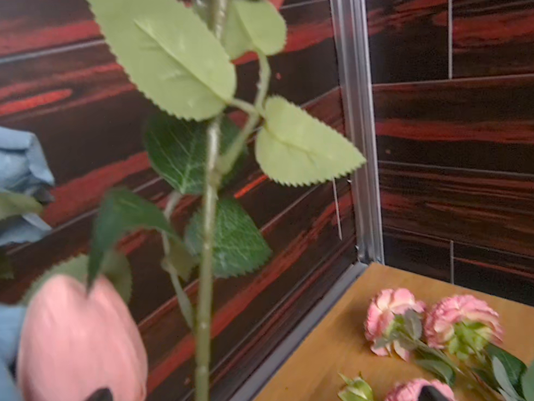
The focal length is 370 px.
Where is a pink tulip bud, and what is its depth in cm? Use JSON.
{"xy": [82, 351], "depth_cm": 9.1}
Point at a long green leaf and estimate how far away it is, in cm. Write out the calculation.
Position in the image: (165, 48)
Edges: (118, 60), (185, 6)
Size in the image = sqrt((185 - 118)^2 + (60 - 6)^2) = 86 px
Actual size ≈ 2.4 cm
Depth = focal length * actual size / size in the image = 370 * 2.4 / 86 = 10.3 cm
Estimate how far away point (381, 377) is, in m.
0.40
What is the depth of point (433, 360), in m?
0.39
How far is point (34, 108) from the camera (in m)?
0.26
